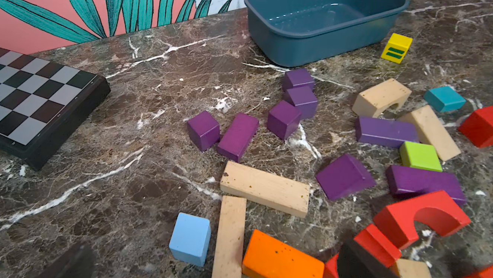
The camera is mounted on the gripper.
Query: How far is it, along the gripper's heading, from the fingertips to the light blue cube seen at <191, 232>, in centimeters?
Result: 8.7 centimeters
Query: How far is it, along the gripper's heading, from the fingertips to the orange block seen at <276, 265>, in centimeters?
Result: 6.3 centimeters
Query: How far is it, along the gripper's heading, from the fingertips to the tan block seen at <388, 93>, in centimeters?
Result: 22.6 centimeters
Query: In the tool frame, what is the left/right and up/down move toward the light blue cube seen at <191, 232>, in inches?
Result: 0.8 inches to the left, 3.9 inches down
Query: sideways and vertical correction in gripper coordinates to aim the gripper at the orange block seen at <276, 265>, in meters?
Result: 0.050 meters to the right, 0.104 meters down
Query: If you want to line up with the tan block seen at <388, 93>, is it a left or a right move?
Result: right
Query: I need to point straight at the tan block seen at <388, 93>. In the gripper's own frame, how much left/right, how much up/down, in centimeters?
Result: 21.9 centimeters to the right, 3.7 centimeters down
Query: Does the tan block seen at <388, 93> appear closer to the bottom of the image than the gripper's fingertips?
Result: no
